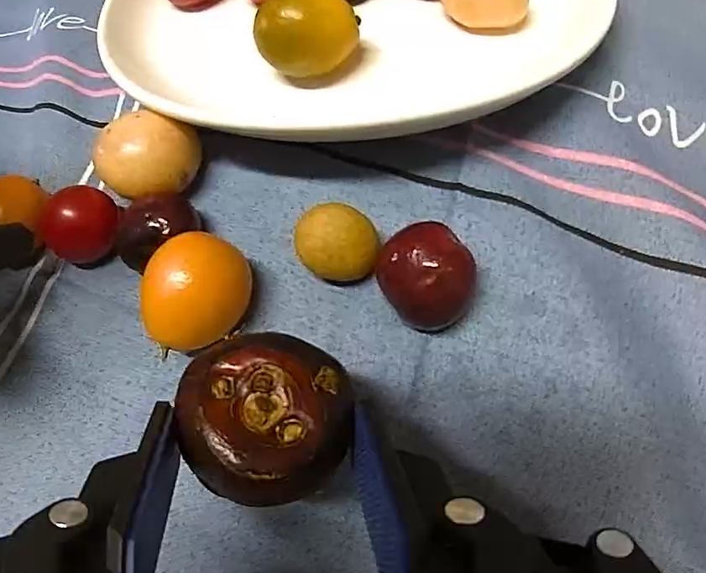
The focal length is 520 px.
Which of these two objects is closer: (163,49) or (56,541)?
(56,541)

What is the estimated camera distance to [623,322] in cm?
15.0

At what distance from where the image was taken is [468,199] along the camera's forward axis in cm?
17.7

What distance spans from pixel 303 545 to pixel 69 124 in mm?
222

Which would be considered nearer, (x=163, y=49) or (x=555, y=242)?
(x=555, y=242)

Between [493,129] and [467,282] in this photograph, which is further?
[493,129]

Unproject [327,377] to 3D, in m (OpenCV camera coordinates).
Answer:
(-0.006, 0.021, 0.117)

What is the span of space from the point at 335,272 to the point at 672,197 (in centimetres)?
13.0

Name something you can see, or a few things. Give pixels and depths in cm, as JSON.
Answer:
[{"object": "white plate", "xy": [444, 73], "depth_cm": 19.8}, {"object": "dark brown fruit", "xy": [264, 417], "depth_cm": 10.8}]

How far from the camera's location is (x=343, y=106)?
197 mm

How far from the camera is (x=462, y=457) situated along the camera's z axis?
14.3cm

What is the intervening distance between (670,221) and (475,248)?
0.251 ft

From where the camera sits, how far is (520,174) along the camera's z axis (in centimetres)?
17.8

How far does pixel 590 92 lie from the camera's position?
191 mm

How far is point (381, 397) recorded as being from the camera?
155mm

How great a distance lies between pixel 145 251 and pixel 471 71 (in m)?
0.146

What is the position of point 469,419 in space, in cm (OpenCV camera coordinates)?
(3.5, 3.9, 14.8)

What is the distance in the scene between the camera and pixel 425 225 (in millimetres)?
154
